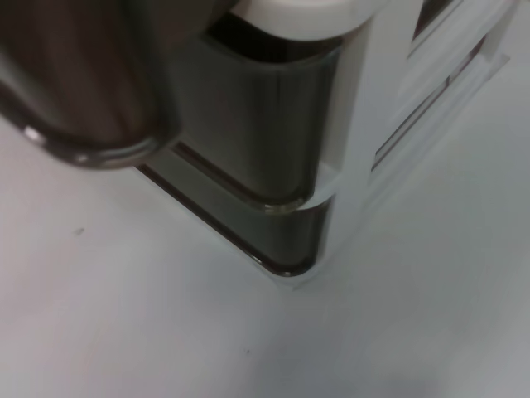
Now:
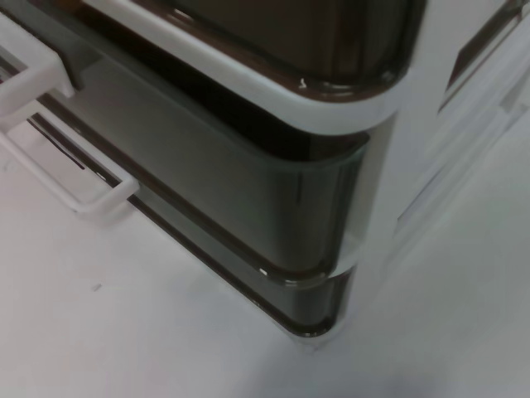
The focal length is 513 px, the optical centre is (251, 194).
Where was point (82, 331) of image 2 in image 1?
[65, 273]
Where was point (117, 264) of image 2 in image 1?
[99, 209]
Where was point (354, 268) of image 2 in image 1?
[331, 200]
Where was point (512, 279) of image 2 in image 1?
[488, 223]
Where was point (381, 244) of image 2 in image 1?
[359, 178]
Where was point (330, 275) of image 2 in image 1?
[307, 203]
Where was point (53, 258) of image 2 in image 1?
[35, 203]
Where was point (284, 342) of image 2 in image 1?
[265, 283]
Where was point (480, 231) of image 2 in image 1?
[458, 177]
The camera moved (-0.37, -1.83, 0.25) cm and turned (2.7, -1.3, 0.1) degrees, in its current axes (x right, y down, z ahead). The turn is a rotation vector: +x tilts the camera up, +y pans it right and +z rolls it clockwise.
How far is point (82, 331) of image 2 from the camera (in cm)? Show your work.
Match in image 1: (65, 273)
Lens distortion: small
With the camera's turn undone = (65, 273) rotated by (-2.7, 1.3, -0.1) degrees = (77, 298)
Shift in y = 298 − 331 = -33 px
Pixels from centre = 298 − 194 = 104 px
Depth = (focal length × move down − pixels from centre × move ahead) / shift = (513 × (-1.83) − 104 × 0.25) / (-33) = (-938.79 − 26) / (-33) = -964.79 / (-33) = 29.2 cm
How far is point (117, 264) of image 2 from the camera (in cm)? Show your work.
Match in image 1: (99, 209)
Lens distortion: small
With the camera's turn undone = (99, 209) rotated by (-2.7, 1.3, -0.1) degrees = (111, 233)
Shift in y = 233 − 264 = -31 px
Pixels from centre = 233 − 194 = 39 px
Depth = (focal length × move down − pixels from centre × move ahead) / shift = (513 × (-1.83) − 39 × 0.25) / (-31) = (-938.79 − 9.75) / (-31) = -948.54 / (-31) = 30.6 cm
